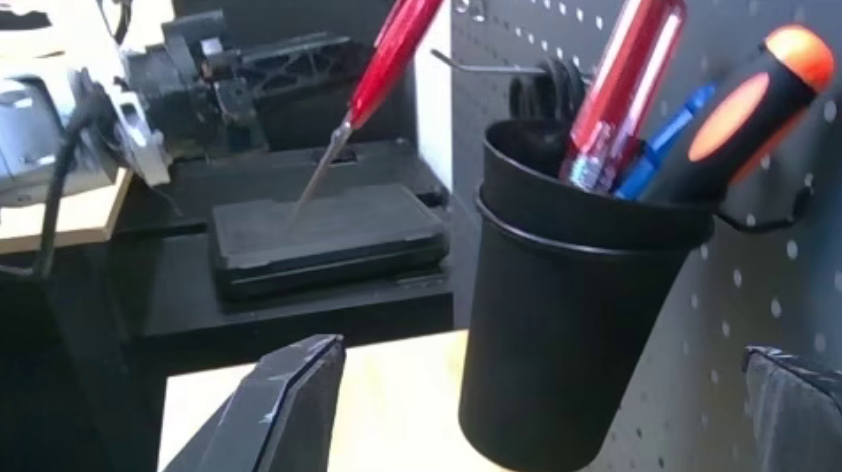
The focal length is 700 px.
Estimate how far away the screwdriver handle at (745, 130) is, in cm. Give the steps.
True span ≈ 2.4 cm
Edge pixels: (712, 101), (769, 151)
Apparent span = √((769 − 712)² + (151 − 101)²) = 76 px
Depth = focal length × true span / apparent span = 700 × 2.4 / 76 = 22.1 cm
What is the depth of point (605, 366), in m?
0.245
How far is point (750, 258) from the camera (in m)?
0.272
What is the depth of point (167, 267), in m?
1.008
